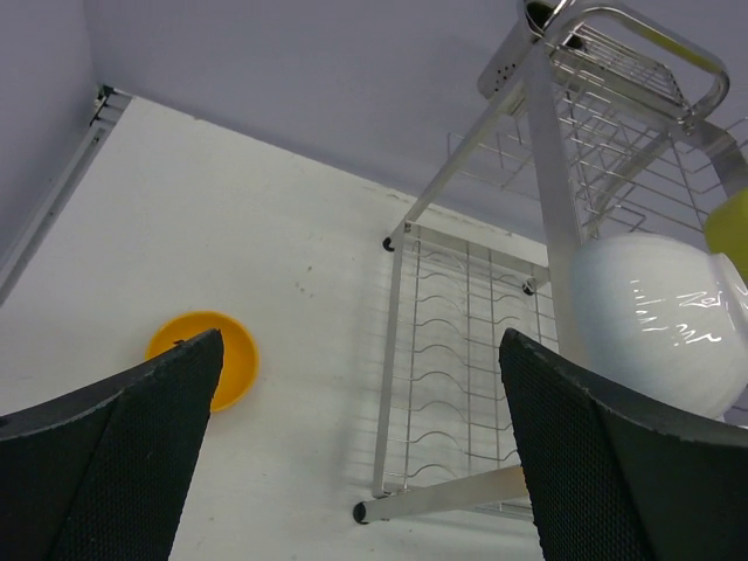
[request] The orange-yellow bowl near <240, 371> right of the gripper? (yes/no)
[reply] no
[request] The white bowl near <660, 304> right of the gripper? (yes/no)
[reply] yes
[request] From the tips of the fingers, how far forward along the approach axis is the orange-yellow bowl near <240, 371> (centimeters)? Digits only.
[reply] 18
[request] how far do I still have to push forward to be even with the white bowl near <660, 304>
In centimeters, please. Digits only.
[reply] 6
